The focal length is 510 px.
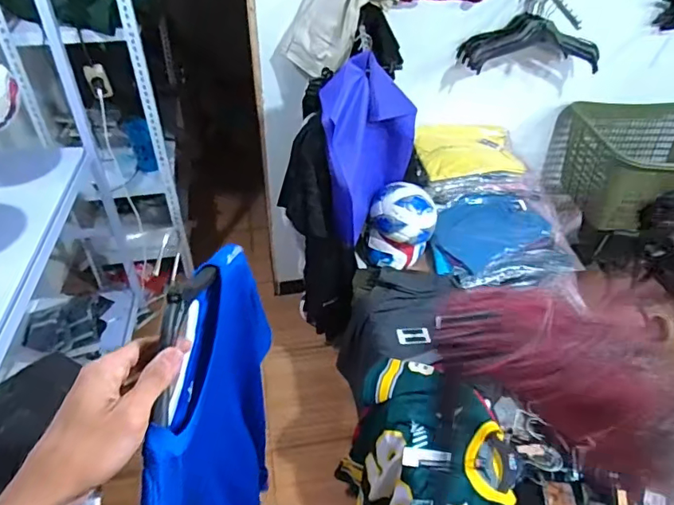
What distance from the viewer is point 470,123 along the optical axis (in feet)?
5.822

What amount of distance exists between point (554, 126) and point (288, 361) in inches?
51.89

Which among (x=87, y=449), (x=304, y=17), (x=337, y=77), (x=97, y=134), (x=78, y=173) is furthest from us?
(x=97, y=134)

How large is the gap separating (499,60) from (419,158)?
0.404m

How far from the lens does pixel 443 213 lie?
5.515 ft

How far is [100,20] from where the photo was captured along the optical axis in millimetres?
1539

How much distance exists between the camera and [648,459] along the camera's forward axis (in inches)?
35.31

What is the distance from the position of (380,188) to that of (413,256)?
240 millimetres

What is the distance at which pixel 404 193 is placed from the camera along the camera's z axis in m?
1.513

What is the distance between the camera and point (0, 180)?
1848 mm

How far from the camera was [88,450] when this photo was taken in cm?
34.1

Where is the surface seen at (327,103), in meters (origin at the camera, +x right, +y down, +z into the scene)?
(-0.025, -0.381, 1.294)

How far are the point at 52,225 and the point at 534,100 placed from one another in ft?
5.200

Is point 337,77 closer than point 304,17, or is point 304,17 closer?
point 337,77

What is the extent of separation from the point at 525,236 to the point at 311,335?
902mm

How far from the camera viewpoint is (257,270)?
2.270 metres

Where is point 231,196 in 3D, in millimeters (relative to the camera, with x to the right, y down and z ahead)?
(-565, -300, 2716)

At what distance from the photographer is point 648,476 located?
88.8 centimetres

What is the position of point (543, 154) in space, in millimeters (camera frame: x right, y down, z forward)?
(782, -372, 1920)

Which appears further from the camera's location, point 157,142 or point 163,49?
point 163,49

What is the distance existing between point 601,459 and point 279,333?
51.50 inches

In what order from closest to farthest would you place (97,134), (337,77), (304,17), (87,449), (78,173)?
1. (87,449)
2. (337,77)
3. (304,17)
4. (78,173)
5. (97,134)

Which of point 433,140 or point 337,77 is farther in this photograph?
point 433,140
